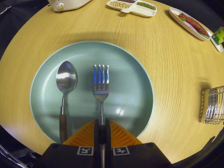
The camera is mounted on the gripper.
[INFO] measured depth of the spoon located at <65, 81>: 16cm
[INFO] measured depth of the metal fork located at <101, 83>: 15cm
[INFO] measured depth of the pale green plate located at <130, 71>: 16cm
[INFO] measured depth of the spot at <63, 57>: 16cm
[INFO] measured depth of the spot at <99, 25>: 20cm
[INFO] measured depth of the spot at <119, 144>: 8cm
